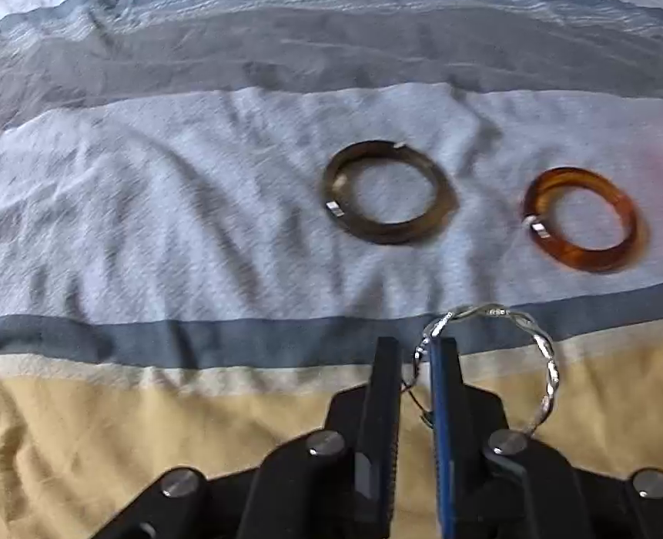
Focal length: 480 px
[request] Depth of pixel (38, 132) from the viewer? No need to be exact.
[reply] 31 cm
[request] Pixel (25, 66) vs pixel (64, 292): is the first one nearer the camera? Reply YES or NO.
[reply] NO
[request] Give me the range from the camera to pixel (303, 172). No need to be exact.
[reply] 28 cm
